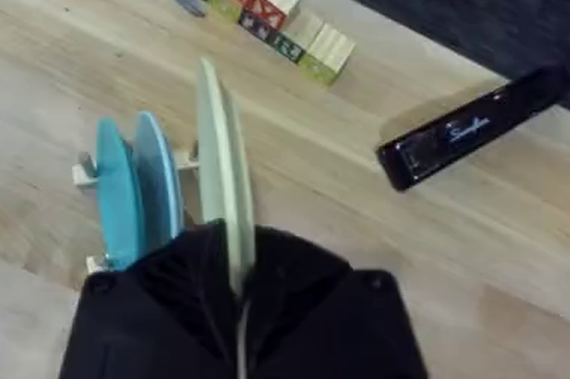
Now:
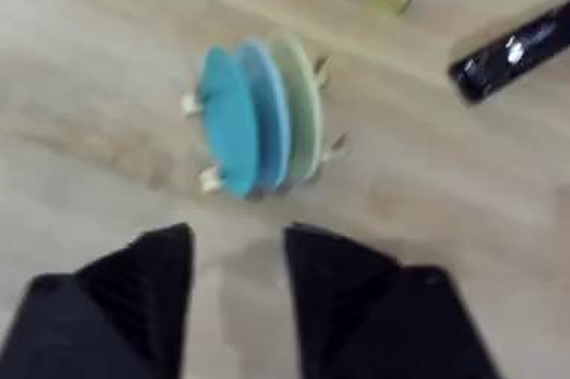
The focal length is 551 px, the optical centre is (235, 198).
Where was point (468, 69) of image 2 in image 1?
[398, 155]
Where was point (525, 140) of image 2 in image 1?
[454, 234]
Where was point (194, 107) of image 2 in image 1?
[86, 179]
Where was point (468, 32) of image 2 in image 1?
[401, 112]
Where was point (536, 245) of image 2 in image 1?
[458, 351]
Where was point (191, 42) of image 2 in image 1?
[92, 100]
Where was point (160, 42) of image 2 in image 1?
[54, 97]
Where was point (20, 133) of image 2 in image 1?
out of view
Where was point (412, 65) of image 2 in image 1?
[340, 144]
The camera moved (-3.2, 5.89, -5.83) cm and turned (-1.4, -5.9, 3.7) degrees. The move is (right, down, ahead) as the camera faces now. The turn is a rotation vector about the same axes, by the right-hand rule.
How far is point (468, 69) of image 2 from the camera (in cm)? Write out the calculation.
In image 1: (398, 155)
Lens distortion: small
Corrected for the turn = (398, 155) rotated by (1.4, 5.9, -3.7) degrees = (459, 127)
Shift in y = 127 − 69 = 58 px
Pixels from centre = 127 − 198 = -71 px
Depth = (focal length × move down − pixels from centre × move ahead) / shift = (551 × 5.89 − (-71) × (-5.83)) / 58 = (3245.39 − 413.93) / 58 = 2831.46 / 58 = 48.8 cm
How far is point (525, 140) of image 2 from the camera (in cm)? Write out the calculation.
In image 1: (454, 234)
Lens distortion: small
Corrected for the turn = (454, 234) rotated by (1.4, 5.9, -3.7) degrees = (524, 205)
Shift in y = 205 − 140 = 65 px
Pixels from centre = 205 − 198 = 7 px
Depth = (focal length × move down − pixels from centre × move ahead) / shift = (551 × 5.89 − 7 × (-5.83)) / 65 = (3245.39 − (-40.81)) / 65 = 3286.2 / 65 = 50.6 cm
